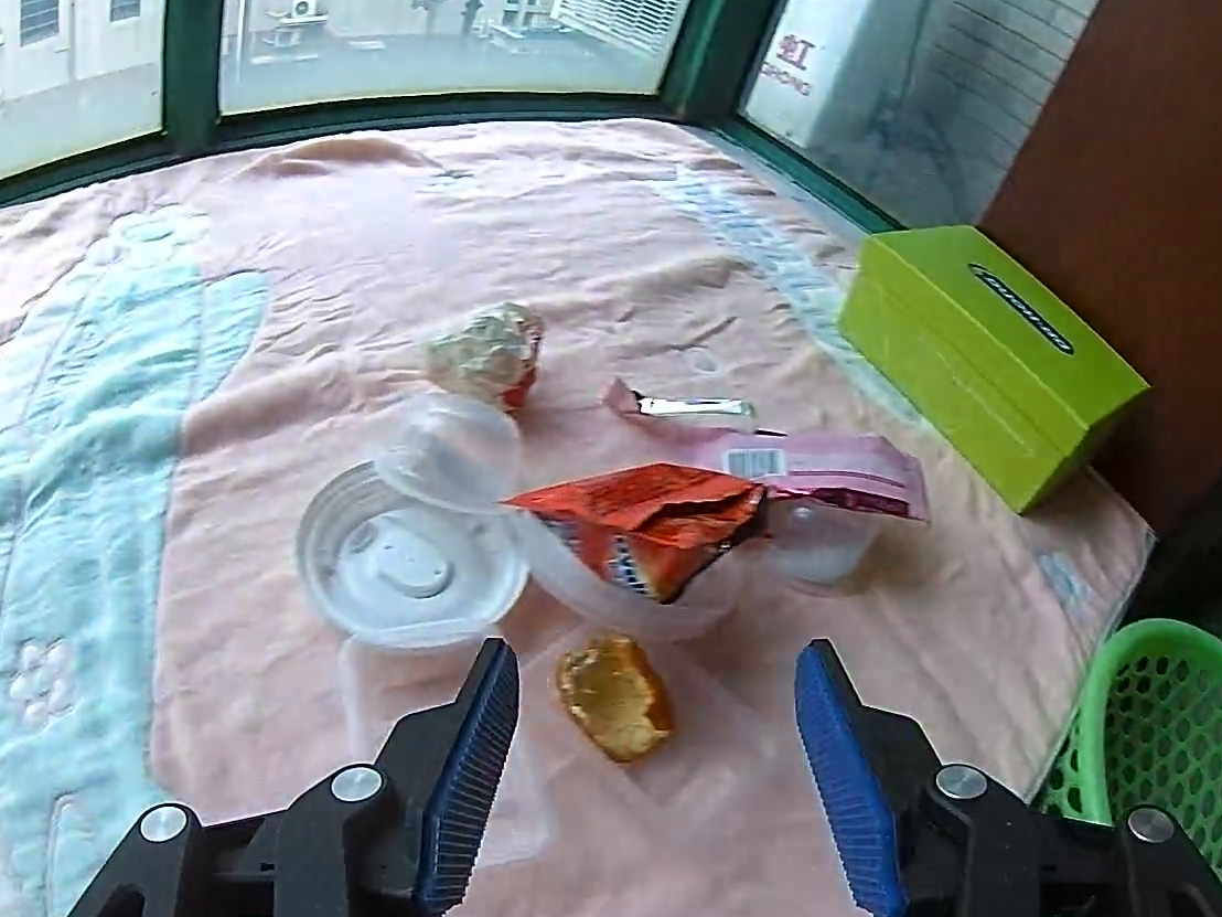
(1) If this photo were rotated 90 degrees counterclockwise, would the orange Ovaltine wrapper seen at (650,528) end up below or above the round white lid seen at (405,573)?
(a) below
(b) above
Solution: (b)
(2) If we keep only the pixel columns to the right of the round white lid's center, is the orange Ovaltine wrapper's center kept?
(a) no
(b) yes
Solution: (b)
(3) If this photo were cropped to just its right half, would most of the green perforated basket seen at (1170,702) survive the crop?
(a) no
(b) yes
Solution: (b)
